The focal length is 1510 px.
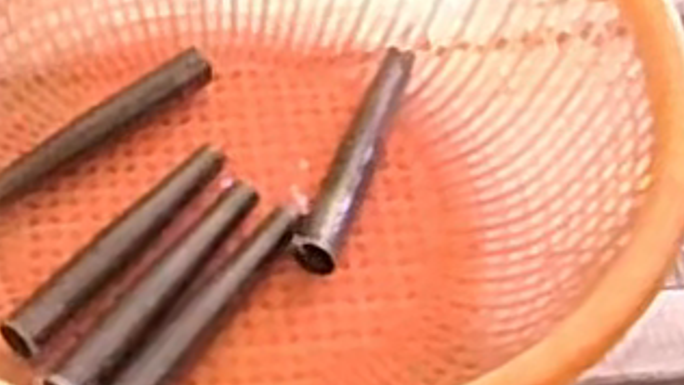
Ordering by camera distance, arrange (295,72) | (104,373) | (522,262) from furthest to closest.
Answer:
(295,72) → (522,262) → (104,373)

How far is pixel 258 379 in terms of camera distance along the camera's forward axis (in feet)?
2.33

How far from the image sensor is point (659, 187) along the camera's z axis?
64.7 centimetres

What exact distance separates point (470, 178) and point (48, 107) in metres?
0.23

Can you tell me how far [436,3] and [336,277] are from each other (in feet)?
0.57

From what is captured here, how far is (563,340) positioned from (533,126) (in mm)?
218

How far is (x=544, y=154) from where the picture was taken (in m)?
0.77

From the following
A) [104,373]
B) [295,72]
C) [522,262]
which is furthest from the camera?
[295,72]

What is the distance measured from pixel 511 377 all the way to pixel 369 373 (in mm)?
145

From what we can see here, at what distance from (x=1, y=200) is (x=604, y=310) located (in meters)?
0.32

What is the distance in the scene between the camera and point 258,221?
0.75 meters

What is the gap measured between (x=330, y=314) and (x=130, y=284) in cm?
9.7

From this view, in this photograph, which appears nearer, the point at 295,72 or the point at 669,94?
the point at 669,94

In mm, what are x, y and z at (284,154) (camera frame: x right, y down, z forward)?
(-30, -20, 785)

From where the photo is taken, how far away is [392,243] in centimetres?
76.3

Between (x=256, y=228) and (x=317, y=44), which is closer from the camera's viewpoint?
(x=256, y=228)

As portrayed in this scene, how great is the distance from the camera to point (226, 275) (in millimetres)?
728

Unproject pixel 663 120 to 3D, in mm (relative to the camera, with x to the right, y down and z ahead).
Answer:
(141, -32, 680)

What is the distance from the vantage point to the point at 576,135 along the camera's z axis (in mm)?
758

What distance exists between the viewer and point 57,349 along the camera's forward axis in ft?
2.25

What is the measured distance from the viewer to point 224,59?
841 millimetres

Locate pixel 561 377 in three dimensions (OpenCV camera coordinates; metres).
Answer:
(0.083, 0.070, 0.583)

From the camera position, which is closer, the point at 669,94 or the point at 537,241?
the point at 669,94
